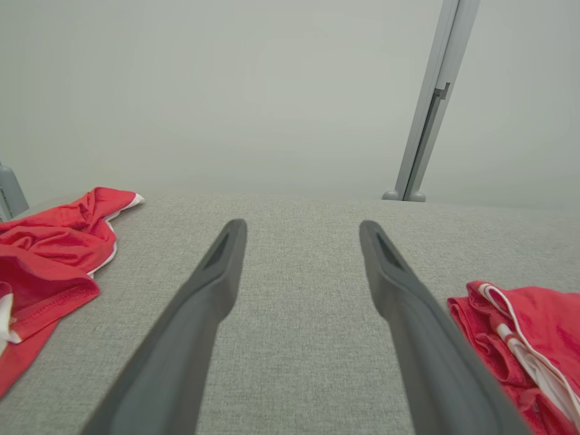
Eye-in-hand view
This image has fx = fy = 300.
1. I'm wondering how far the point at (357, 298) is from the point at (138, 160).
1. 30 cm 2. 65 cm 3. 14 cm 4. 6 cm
2. 65 cm
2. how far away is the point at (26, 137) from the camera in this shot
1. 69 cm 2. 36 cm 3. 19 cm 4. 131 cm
1. 69 cm
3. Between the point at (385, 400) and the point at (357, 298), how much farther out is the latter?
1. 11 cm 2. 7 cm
2. 7 cm
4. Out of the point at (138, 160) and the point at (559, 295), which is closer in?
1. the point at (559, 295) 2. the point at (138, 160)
1. the point at (559, 295)
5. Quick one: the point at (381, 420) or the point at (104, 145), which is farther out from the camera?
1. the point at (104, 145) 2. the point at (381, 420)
1. the point at (104, 145)
